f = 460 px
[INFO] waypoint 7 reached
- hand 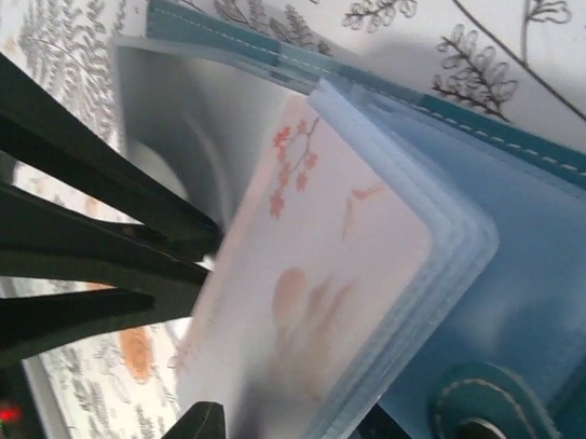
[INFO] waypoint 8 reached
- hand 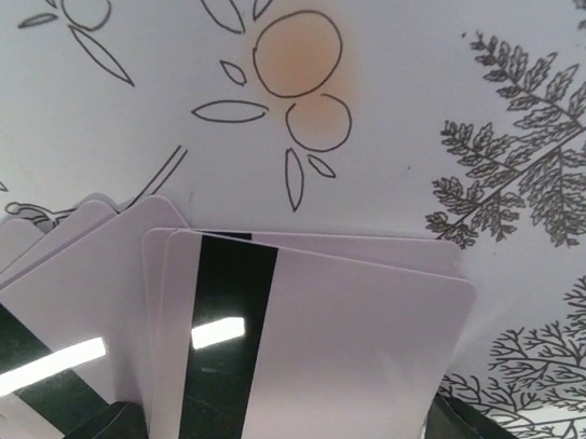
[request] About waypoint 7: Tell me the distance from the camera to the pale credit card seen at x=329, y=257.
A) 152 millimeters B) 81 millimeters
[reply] B
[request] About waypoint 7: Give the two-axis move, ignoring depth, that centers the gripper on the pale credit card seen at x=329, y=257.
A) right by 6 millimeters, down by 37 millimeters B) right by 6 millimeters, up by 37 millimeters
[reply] B
